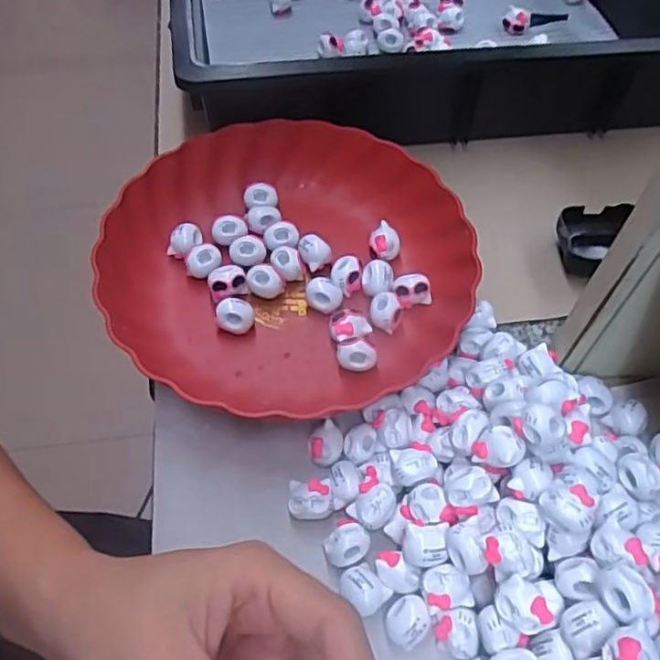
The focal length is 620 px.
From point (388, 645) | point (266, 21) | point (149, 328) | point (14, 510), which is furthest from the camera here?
point (266, 21)

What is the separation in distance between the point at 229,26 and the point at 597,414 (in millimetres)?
504

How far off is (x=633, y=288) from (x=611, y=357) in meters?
0.072

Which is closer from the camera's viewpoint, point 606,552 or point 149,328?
point 606,552

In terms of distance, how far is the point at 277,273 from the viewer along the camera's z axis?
437 mm

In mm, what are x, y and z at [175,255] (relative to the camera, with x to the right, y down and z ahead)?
(-112, -54, 453)

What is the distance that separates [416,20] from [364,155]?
8.63 inches

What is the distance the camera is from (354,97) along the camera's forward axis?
1.558 feet

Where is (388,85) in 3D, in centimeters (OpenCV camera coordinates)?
(4.3, -18.3, 46.7)

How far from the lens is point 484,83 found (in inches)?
18.91

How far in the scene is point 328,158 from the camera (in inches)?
18.91

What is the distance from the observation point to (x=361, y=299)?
444 mm

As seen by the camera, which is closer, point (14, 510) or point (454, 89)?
point (14, 510)

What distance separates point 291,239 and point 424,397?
0.152 metres

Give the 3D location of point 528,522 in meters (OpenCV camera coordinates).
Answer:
(0.100, 0.097, 0.314)

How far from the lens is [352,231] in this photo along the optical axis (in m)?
0.480

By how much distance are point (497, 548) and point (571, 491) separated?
0.148ft

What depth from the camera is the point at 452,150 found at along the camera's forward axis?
0.538 metres

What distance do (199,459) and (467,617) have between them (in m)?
0.177

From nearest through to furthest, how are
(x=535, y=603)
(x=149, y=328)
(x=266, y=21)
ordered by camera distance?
(x=535, y=603) → (x=149, y=328) → (x=266, y=21)

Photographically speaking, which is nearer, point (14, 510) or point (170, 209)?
point (14, 510)

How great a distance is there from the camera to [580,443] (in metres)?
0.342

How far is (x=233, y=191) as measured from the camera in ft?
1.551
